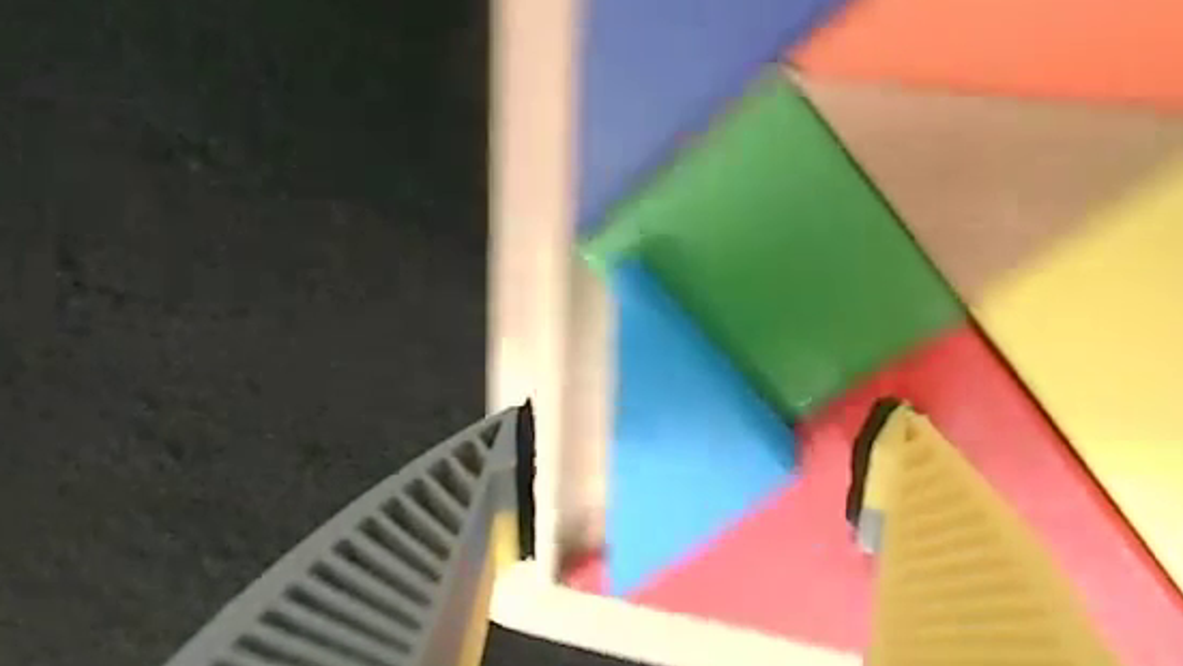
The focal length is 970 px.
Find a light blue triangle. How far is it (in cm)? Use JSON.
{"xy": [681, 435], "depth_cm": 14.1}
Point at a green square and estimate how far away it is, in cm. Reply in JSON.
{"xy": [789, 248], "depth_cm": 13.3}
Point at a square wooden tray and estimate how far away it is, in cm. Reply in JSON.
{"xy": [531, 110], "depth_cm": 13.9}
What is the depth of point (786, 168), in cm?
13.1
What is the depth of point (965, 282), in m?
0.129
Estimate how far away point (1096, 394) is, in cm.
12.7
